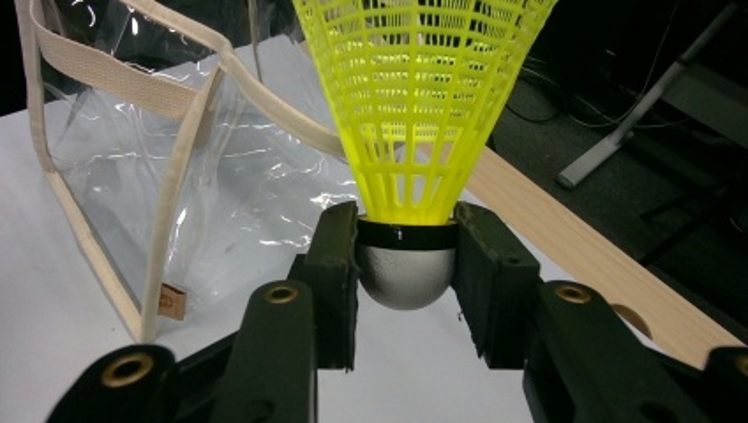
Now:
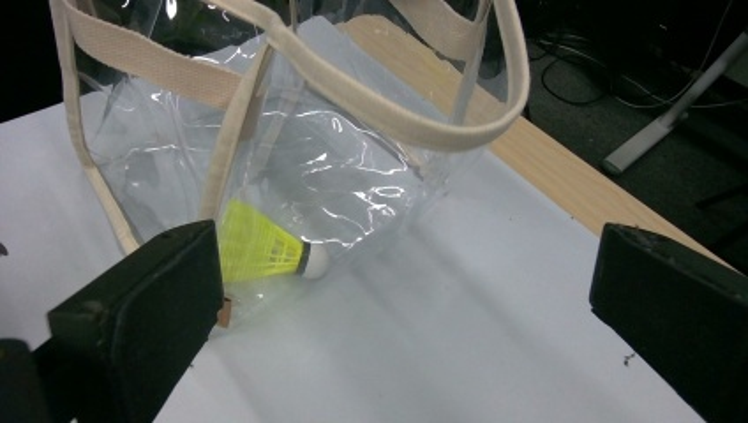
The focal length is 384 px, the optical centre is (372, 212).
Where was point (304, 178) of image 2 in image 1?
[262, 185]
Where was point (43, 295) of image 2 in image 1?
[0, 293]
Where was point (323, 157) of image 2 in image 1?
[278, 166]
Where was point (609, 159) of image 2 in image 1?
[563, 173]
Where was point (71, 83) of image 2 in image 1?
[35, 92]
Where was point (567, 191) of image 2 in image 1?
[504, 199]
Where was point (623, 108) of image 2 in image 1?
[576, 126]
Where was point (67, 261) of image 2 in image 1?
[26, 261]
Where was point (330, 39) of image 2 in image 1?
[288, 58]
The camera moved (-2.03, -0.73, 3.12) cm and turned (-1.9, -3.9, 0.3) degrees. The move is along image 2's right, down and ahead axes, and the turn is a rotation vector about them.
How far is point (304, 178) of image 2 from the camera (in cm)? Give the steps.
Match in image 1: (262, 185)
Lens distortion: small
Corrected for the turn = (262, 185) rotated by (1.9, 3.9, -0.3) degrees = (289, 173)
Parallax in x = 289 - 304 = -15 px
Pixels from centre = 289 - 372 = -83 px
Depth = (focal length * move right - pixels from centre * move ahead) / parallax = (384 * (-2.03) - (-83) * 3.12) / (-15) = (-779.52 - (-258.96)) / (-15) = -520.56 / (-15) = 34.7 cm
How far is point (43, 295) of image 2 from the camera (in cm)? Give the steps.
Match in image 1: (0, 293)
Lens distortion: small
Corrected for the turn = (0, 293) rotated by (1.9, 3.9, -0.3) degrees = (50, 277)
Parallax in y = 277 - 295 = -18 px
Pixels from centre = 277 - 212 = 65 px
Depth = (focal length * move down - pixels from centre * move ahead) / parallax = (384 * (-0.73) - 65 * 3.12) / (-18) = (-280.32 - 202.8) / (-18) = -483.12 / (-18) = 26.8 cm
